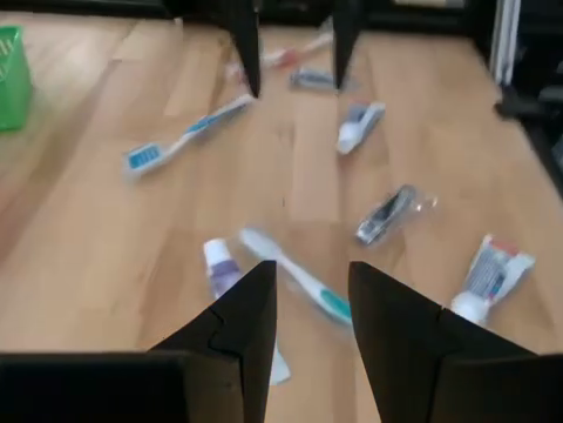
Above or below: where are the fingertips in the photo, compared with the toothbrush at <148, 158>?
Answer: In the photo, the fingertips are below the toothbrush at <148, 158>.
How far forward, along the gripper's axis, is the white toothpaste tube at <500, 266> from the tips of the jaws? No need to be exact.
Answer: About 15 cm along the axis.
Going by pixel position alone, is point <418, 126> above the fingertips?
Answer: Yes.
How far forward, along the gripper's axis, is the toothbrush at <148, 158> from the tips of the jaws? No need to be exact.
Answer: About 23 cm along the axis.
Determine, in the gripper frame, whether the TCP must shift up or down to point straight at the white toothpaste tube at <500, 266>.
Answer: It's down in the gripper's frame.
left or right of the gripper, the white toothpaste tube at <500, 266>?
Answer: Should be right.
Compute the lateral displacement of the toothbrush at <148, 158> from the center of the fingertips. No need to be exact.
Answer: About 13 cm left, I think.
